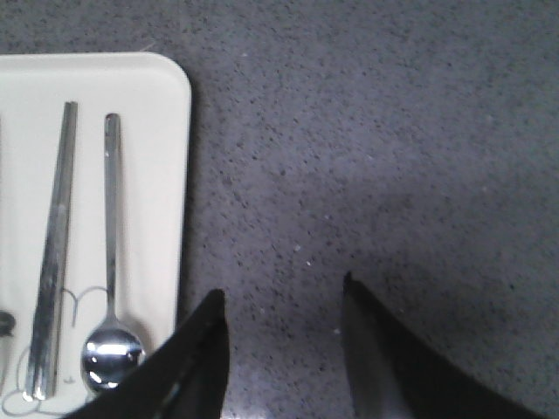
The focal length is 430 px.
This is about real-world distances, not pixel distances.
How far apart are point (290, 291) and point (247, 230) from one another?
4.6 centimetres

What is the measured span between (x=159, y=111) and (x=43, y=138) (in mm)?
78

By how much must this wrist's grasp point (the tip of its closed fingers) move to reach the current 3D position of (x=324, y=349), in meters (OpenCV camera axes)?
(0.025, 0.055, 0.132)

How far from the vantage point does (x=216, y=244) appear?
268mm

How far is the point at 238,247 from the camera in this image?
0.267 meters

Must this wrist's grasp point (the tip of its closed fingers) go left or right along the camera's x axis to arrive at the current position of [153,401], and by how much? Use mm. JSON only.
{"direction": "left", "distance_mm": 22}

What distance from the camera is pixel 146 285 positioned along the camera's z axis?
260 mm

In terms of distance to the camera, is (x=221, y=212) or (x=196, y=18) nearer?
(x=221, y=212)

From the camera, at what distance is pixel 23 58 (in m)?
0.293

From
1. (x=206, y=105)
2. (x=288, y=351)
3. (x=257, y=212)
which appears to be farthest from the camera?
(x=206, y=105)

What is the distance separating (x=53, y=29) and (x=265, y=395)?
28.9 cm

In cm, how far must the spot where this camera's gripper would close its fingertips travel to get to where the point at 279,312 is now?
14.3

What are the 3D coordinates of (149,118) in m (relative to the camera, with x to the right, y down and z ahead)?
(-0.086, -0.055, 0.292)

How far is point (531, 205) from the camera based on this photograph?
0.892 ft

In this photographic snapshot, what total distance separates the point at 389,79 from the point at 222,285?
0.589 feet

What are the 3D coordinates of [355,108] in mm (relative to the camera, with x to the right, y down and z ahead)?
(54, -62, 294)

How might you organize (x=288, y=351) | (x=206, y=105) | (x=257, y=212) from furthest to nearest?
(x=206, y=105)
(x=257, y=212)
(x=288, y=351)

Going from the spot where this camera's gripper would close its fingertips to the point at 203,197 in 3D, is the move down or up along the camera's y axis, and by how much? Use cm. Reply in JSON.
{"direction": "up", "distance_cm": 3.3}

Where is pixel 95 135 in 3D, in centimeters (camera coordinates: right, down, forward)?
(-12.1, -4.3, 28.9)

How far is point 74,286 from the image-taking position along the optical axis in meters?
0.262

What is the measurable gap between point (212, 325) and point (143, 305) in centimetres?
18.1

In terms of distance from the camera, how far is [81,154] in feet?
0.937

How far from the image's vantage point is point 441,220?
0.886 ft

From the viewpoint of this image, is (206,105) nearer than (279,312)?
No

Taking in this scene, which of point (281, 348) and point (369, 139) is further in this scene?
point (369, 139)

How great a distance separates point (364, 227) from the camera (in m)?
0.269

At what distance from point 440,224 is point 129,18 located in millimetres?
260
